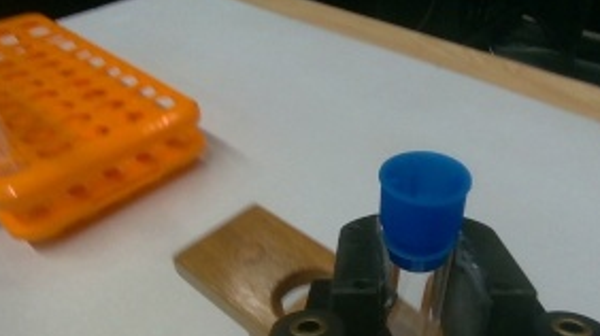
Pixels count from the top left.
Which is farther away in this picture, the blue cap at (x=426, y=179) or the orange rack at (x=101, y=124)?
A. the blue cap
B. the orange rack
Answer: B
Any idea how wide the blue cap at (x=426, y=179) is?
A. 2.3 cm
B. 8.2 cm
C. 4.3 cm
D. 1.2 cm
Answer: D
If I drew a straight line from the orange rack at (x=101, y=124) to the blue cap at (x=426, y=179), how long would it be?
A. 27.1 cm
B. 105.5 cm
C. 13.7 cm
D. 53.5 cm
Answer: A
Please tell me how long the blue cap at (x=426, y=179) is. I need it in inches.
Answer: 0.8 in
